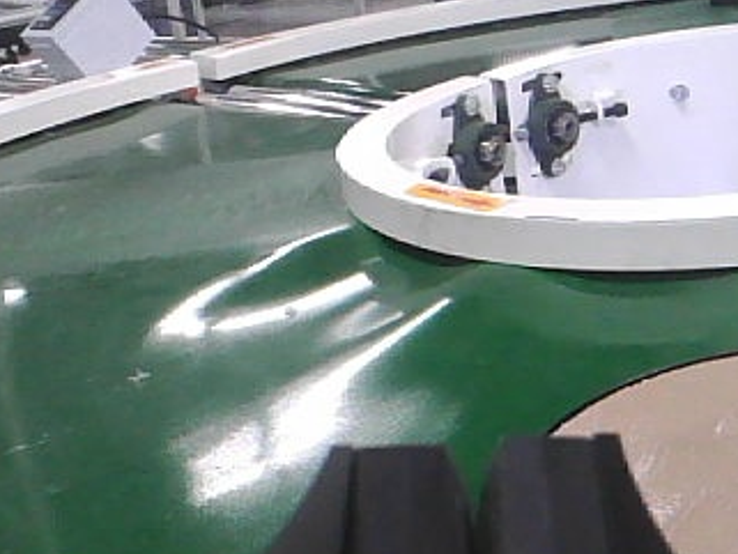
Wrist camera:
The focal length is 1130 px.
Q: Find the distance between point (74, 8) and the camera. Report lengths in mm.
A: It's roughly 1774 mm from the lens.
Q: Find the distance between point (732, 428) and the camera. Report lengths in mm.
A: It's roughly 390 mm from the lens.
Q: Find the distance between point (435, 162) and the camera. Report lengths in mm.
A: It's roughly 983 mm from the lens.
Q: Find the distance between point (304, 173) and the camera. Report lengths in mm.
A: It's roughly 966 mm from the lens.
